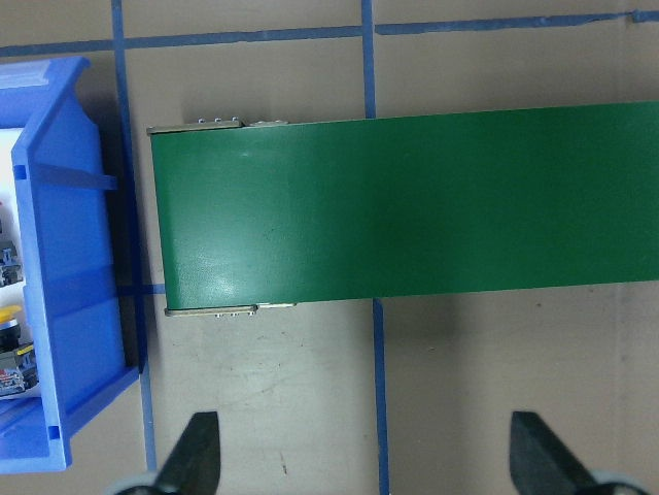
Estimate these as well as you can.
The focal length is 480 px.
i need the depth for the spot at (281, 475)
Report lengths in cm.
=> 49.4cm
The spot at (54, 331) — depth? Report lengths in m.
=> 0.354m
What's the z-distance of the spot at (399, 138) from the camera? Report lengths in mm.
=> 398mm
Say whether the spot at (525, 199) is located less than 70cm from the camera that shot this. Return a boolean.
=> True
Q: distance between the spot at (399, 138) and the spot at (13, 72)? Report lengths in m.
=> 0.335m
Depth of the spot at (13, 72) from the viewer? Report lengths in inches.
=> 16.1in
